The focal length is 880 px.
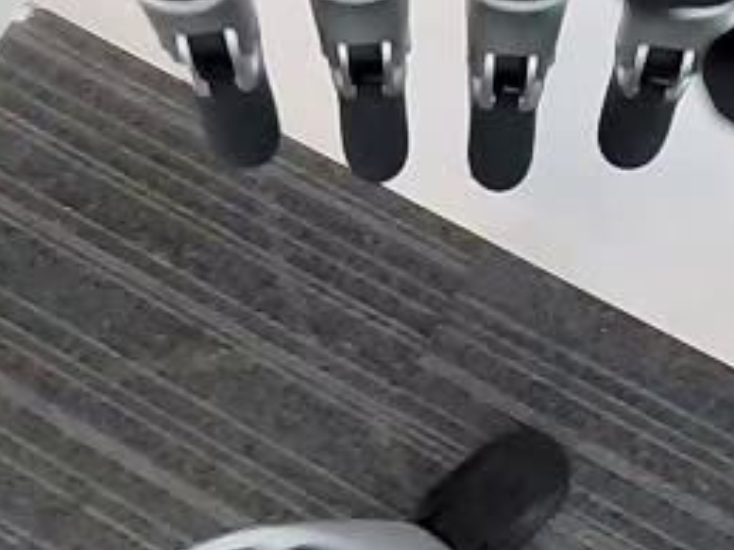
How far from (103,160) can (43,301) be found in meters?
0.119

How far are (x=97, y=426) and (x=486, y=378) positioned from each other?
11.15 inches

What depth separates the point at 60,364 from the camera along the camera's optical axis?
693mm

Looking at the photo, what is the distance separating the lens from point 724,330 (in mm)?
553

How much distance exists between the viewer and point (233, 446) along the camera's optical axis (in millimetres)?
653

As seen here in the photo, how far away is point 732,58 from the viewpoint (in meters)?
0.065

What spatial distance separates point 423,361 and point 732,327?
223 mm

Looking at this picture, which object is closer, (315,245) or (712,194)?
(712,194)

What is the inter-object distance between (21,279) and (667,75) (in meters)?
0.657

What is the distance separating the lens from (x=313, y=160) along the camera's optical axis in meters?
0.709

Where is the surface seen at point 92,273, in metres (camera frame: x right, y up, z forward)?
(-0.202, -0.001, 0.711)

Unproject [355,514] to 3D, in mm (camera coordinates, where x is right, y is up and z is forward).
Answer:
(-6, -170, 623)

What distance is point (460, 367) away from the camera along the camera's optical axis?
2.101 feet

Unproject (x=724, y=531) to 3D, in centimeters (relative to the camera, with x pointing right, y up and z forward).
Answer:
(24.7, -17.7, 57.1)

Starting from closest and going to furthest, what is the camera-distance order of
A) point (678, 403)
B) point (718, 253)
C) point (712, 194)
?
1. point (712, 194)
2. point (718, 253)
3. point (678, 403)

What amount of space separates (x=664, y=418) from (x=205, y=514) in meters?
0.334

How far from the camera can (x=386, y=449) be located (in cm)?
63.3

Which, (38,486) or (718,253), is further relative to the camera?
(38,486)

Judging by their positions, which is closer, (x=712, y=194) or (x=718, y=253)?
(x=712, y=194)

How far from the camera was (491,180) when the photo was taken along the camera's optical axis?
0.190 m

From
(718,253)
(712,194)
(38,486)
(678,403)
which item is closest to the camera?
(712,194)

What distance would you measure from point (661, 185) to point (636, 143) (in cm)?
28.2

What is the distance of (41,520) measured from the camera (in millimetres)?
660
